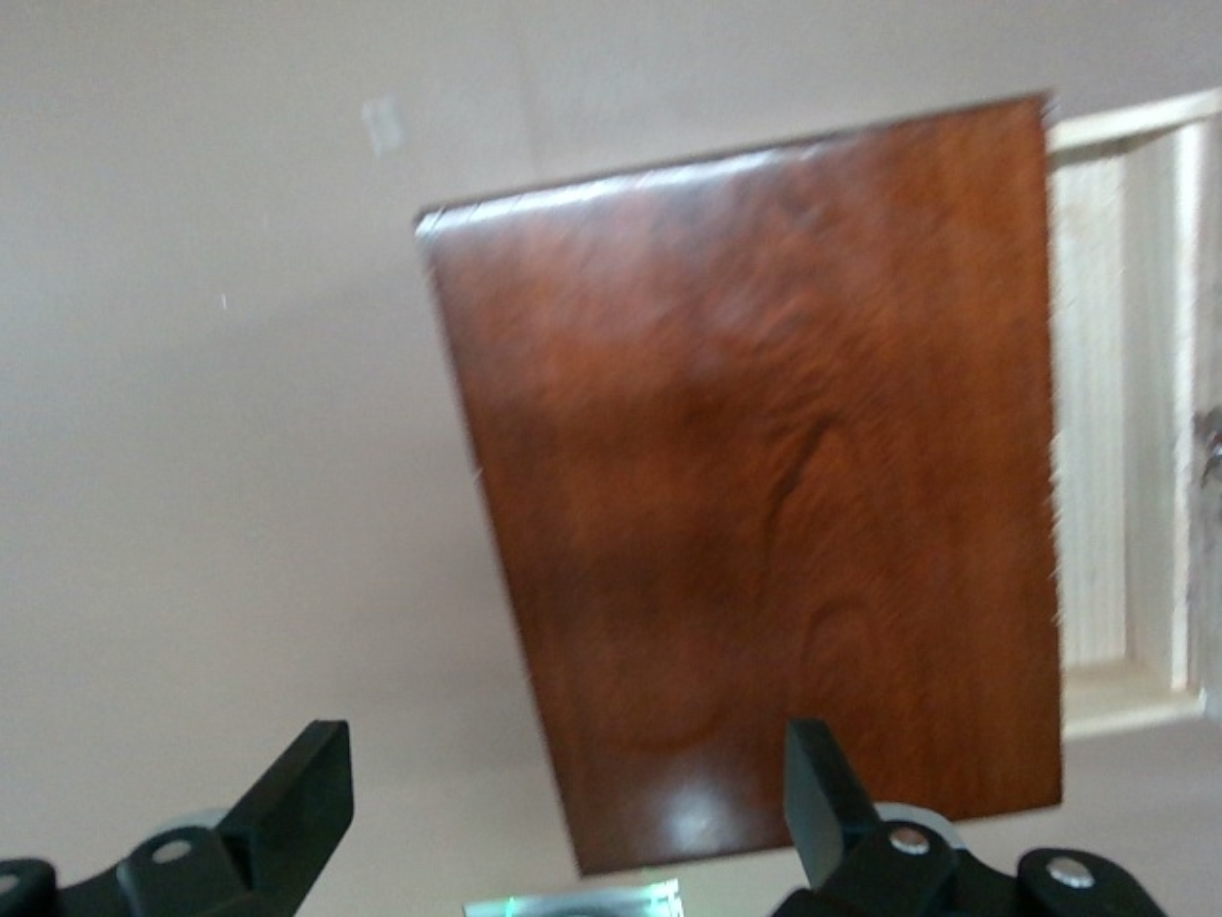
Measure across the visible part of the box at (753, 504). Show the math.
Physical size ≈ 25.0 cm
Edges: (498, 553), (1050, 449)
Size in pixels = √((1050 − 498)² + (553 − 449)²) = 562 px
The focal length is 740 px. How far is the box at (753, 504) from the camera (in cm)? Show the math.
Distance from the camera = focal length × physical size ÷ size in pixels = 740 × 25.0 ÷ 562 = 32.9 cm
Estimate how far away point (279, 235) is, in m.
0.500
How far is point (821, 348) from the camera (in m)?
0.312
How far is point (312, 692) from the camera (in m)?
0.599
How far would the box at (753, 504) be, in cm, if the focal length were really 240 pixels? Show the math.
Distance from the camera = focal length × physical size ÷ size in pixels = 240 × 25.0 ÷ 562 = 10.7 cm
